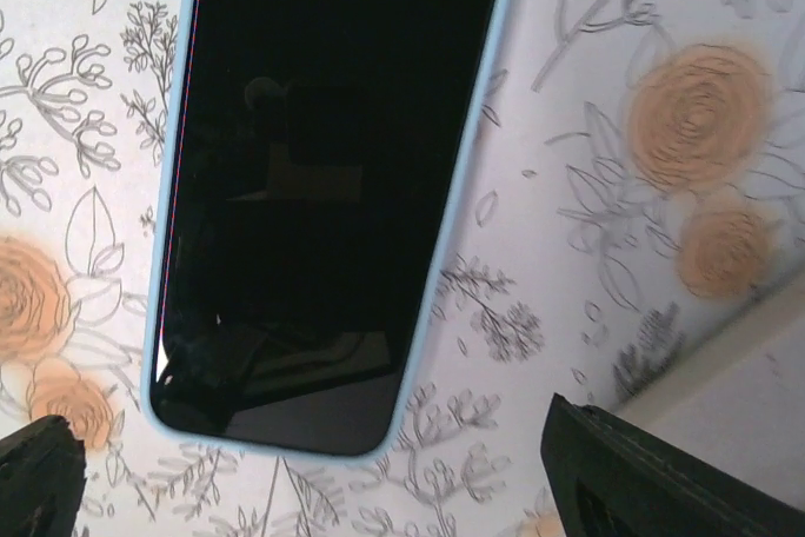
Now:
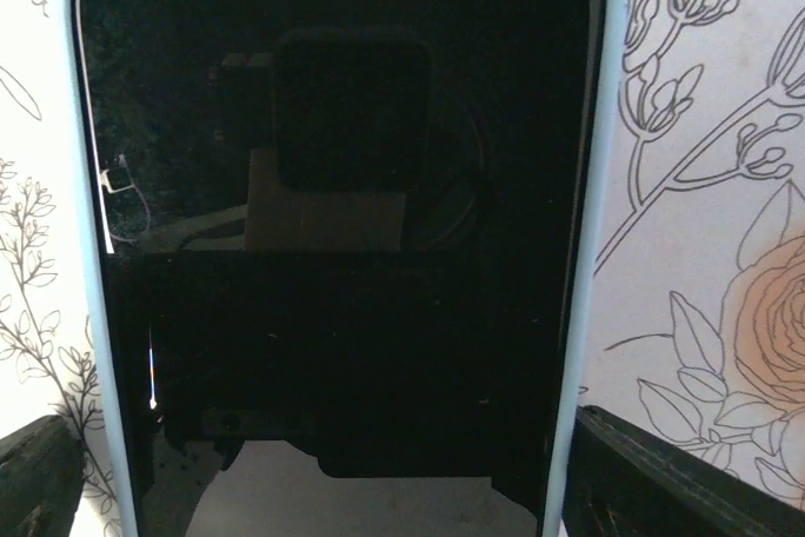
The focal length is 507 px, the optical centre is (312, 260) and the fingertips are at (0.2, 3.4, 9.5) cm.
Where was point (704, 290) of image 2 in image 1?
[607, 101]
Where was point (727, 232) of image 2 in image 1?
[619, 61]
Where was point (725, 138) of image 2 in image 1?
out of view
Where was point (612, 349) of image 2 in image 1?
[550, 143]
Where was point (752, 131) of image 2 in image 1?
out of view
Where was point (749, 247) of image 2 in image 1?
[633, 71]
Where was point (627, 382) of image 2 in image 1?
[561, 167]
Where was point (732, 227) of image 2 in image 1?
[622, 57]
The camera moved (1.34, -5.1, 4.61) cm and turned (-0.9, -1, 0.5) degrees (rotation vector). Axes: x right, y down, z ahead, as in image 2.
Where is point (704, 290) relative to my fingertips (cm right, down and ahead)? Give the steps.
Match in image 1: (607, 101)
Lens distortion: small
With the camera's turn undone = (607, 101) rotated by (0.9, 1, -0.5) degrees = (619, 88)
Parallax in y = 88 - 290 = -202 px
Pixels from centre = 88 - 260 = -172 px
Depth = (focal length * move down - pixels from centre * move ahead) / parallax = (507 * (-5.1) - (-172) * 4.61) / (-202) = (-2585.7 - (-792.92)) / (-202) = -1792.78 / (-202) = 8.9 cm
Right of the camera = (x - centre x) * depth / focal length = (704 - 312) * 8.9 / 507 = 6.9 cm
Down from the camera = (y - centre y) * depth / focal length = (290 - 260) * 8.9 / 507 = 0.5 cm
From the fingertips = (right, down, depth) - fingertips = (6.9, 0.5, 8.9) - (0.2, 3.4, 9.5) = (6.7, -2.9, -0.6) cm
Between the fingers? no
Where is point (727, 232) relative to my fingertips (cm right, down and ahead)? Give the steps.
Match in image 1: (619, 61)
Lens distortion: small
With the camera's turn undone = (619, 61) rotated by (0.9, 1, -0.5) degrees = (631, 47)
Parallax in y = 47 - 232 = -185 px
Pixels from centre = 47 - 260 = -213 px
Depth = (focal length * move down - pixels from centre * move ahead) / parallax = (507 * (-5.1) - (-213) * 4.61) / (-185) = (-2585.7 - (-981.93)) / (-185) = -1603.77 / (-185) = 8.7 cm
Right of the camera = (x - centre x) * depth / focal length = (727 - 312) * 8.7 / 507 = 7.1 cm
Down from the camera = (y - centre y) * depth / focal length = (232 - 260) * 8.7 / 507 = -0.5 cm
From the fingertips = (right, down, depth) - fingertips = (7.1, -0.5, 8.7) - (0.2, 3.4, 9.5) = (6.9, -3.9, -0.8) cm
Between the fingers? no
